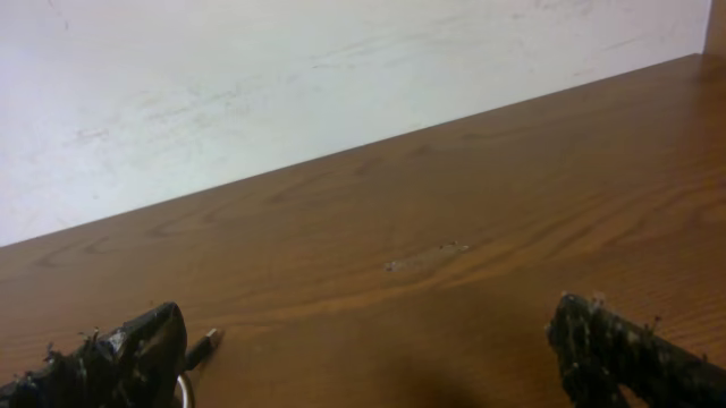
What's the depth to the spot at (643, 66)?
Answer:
Looks like 58.0 cm.
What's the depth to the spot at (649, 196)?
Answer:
Looks like 34.2 cm.
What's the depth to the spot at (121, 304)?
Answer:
Looks like 42.6 cm.
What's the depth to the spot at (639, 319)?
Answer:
Looks like 24.9 cm.
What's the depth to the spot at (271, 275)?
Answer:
Looks like 39.7 cm.
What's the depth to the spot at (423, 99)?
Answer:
Looks like 58.9 cm.
